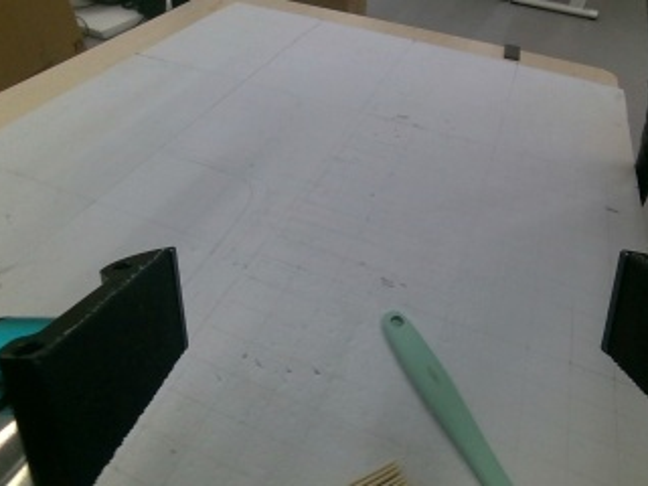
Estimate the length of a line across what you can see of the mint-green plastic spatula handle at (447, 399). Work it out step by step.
Real size ≈ 1.8 cm
Opposite edges: (429, 412), (458, 393)
Size in the image = √((458 - 429)² + (412 - 393)²) = 35 px
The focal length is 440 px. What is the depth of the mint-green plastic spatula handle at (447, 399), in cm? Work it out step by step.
Depth = focal length × real size / size in the image = 440 × 1.8 / 35 = 22.6 cm
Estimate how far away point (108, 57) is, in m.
0.47
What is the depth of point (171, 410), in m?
0.21
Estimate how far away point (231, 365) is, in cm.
23.0
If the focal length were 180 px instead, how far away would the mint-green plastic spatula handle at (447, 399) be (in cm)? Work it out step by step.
Depth = focal length × real size / size in the image = 180 × 1.8 / 35 = 9.3 cm
